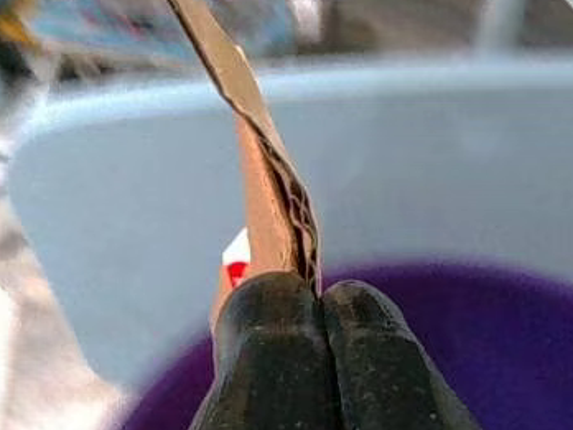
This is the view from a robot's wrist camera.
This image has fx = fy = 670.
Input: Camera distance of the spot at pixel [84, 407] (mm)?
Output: roughly 854 mm
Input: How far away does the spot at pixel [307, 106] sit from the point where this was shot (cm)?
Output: roughly 29.5 cm
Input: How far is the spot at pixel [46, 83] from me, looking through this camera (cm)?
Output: roughly 100.9 cm
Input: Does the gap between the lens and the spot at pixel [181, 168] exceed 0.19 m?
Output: yes
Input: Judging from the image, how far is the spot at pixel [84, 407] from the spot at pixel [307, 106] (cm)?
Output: roughly 69.0 cm
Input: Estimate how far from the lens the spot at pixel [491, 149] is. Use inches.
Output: roughly 12.5 in
